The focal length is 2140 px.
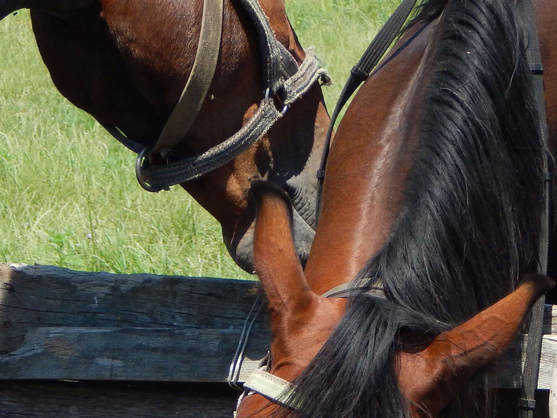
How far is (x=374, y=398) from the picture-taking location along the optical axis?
11.8 ft

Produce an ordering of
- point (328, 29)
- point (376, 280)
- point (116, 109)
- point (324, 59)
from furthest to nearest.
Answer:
point (328, 29)
point (324, 59)
point (116, 109)
point (376, 280)

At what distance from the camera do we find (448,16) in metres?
4.77

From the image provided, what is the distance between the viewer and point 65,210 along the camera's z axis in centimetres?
1132

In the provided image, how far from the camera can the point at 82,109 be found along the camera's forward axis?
493cm

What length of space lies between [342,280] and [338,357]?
1.79 feet

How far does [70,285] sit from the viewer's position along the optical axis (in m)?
5.37

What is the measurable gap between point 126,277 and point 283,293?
1461 millimetres

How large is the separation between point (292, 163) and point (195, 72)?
61cm

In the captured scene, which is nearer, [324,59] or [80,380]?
[80,380]

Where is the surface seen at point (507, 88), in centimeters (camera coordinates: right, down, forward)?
(48, -25, 450)

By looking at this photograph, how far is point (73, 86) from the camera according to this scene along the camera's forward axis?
4.82 m

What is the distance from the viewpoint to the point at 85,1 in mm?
4376

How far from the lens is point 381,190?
4352 millimetres

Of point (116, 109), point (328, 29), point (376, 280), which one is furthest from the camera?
point (328, 29)

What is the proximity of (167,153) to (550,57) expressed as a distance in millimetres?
1063

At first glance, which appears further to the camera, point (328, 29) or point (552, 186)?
point (328, 29)

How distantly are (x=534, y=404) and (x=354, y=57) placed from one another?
1193 centimetres

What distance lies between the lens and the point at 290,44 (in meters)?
4.77

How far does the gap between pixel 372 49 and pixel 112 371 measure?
1.12 metres

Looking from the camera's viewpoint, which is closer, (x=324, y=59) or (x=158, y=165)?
(x=158, y=165)

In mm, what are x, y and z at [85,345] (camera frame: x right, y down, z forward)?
(-458, 323, 5061)

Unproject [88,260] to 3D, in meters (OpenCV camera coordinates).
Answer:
(-0.88, 0.24, 9.86)
